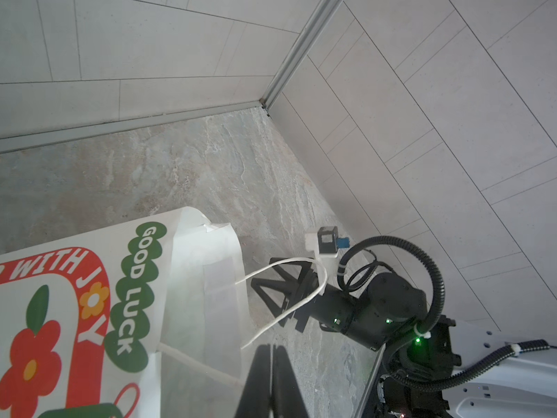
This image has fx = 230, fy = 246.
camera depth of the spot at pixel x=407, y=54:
56.0 centimetres
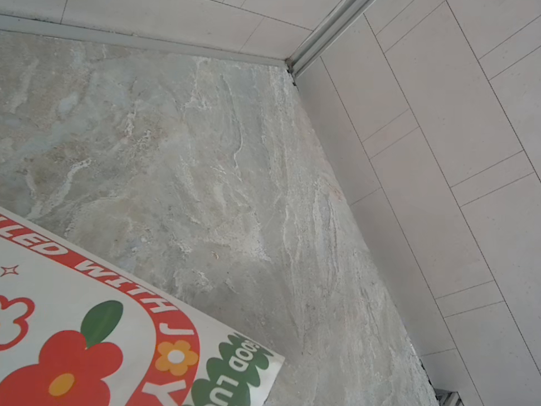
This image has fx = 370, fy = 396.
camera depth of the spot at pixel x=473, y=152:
62.3 centimetres
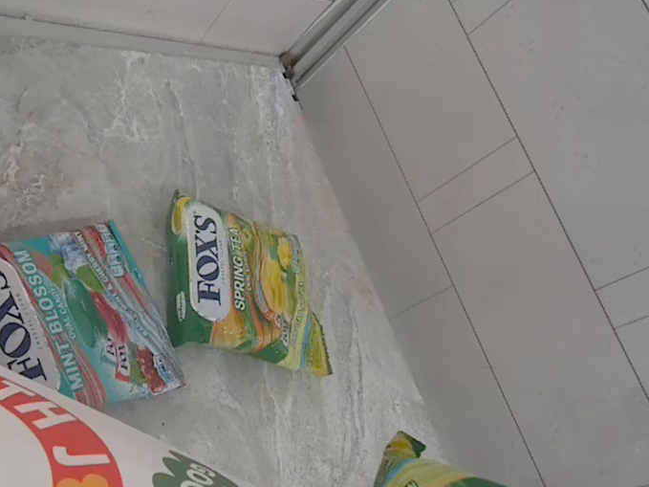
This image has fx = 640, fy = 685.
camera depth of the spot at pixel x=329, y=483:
55.7 centimetres
